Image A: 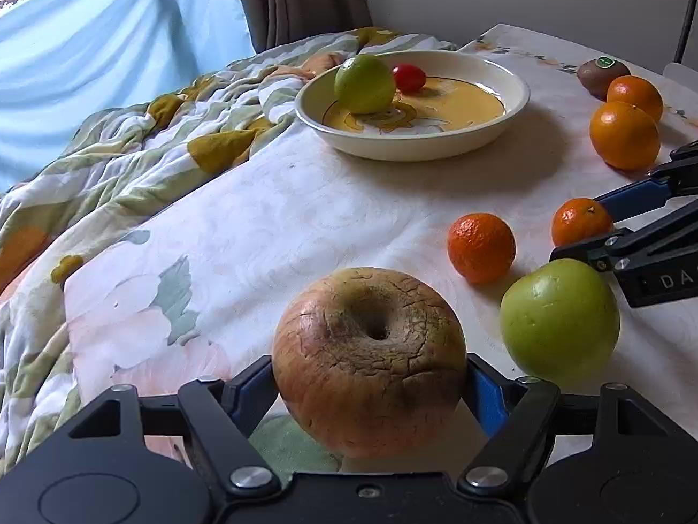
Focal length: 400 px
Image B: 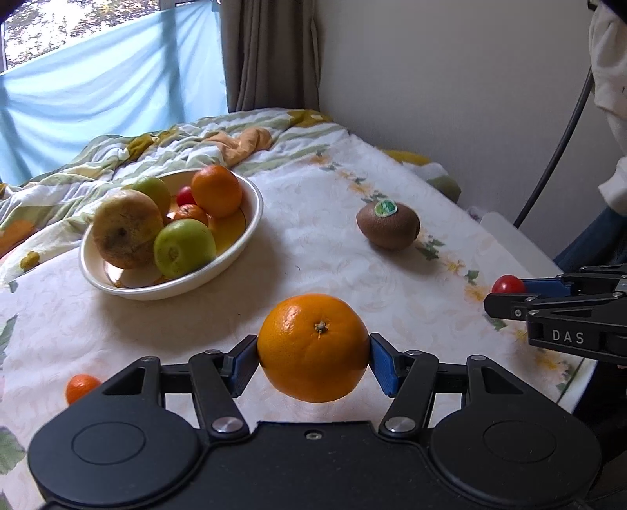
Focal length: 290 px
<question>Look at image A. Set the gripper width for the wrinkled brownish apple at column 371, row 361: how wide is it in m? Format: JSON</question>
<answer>{"answer_m": 0.061}</answer>
